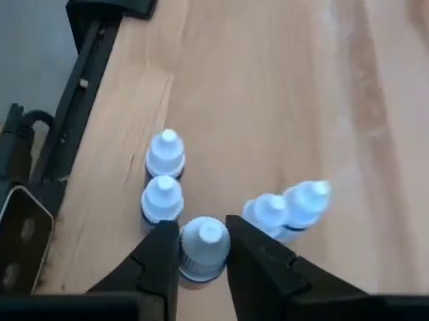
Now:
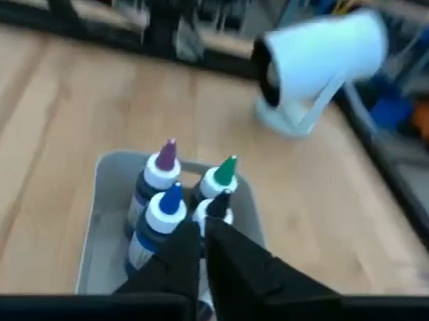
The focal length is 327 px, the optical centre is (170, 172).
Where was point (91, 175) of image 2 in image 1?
out of view
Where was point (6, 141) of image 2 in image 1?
[392, 81]
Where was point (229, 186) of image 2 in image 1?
out of view
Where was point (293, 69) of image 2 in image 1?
out of view
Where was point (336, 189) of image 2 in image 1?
out of view
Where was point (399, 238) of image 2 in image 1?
out of view
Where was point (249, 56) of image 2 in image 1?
out of view
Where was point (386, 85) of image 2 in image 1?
out of view
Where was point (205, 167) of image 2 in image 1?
out of view
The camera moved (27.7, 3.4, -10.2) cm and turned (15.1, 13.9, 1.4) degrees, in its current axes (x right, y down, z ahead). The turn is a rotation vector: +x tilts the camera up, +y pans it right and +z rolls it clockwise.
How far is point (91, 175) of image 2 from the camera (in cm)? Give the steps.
In image 1: out of view, so can't triangulate
Estimated depth ≈ 36.2 cm
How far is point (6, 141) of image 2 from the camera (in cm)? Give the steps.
In image 1: (392, 81)
Lens distortion: small
With the camera's turn undone = (392, 81) rotated by (-15.1, -13.9, -1.4) degrees = (284, 171)
Disparity in x = 284 − 6 = 278 px
Pixels from centre = 284 − 170 = 114 px
Depth = (focal length × move right − pixels from centre × move ahead) / disparity = (327 × 27.7 − 114 × (-10.2)) / 278 = (9057.9 − (-1162.8)) / 278 = 10220.7 / 278 = 36.8 cm
